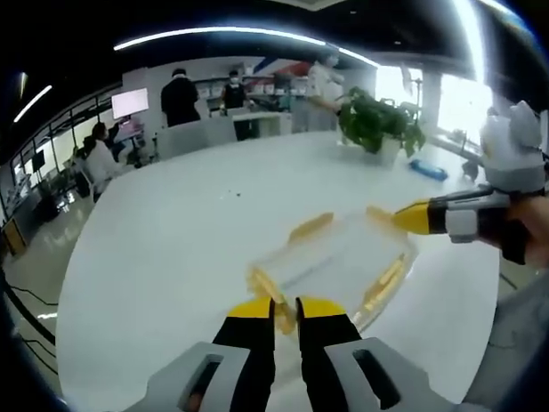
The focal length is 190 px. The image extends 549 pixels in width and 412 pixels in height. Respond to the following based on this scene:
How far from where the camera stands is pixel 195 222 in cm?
35.8

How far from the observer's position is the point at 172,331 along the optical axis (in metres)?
0.17

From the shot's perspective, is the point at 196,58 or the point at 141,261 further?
the point at 196,58

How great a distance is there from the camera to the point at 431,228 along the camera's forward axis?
0.406 ft

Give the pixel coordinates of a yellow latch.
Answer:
(268,293)

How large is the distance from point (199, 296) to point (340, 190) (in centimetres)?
38.8

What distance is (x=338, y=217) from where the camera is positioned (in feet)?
1.17

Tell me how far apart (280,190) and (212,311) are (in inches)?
12.79

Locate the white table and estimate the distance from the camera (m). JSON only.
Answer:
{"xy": [172, 253], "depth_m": 0.284}

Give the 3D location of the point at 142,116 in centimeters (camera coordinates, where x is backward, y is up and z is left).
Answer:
(-312.5, 202.7, 300.7)

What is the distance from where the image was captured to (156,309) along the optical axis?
0.623 ft

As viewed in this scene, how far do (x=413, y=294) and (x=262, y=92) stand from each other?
538.8 cm

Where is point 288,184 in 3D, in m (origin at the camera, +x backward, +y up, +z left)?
(-0.487, 0.056, -0.037)

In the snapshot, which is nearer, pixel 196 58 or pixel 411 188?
pixel 411 188

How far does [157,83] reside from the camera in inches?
119.80

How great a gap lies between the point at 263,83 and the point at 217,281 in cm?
540.9

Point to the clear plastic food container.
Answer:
[336, 261]

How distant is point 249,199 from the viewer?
0.43 m

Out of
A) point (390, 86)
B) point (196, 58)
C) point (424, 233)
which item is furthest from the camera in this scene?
point (390, 86)

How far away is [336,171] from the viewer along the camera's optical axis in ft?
1.86
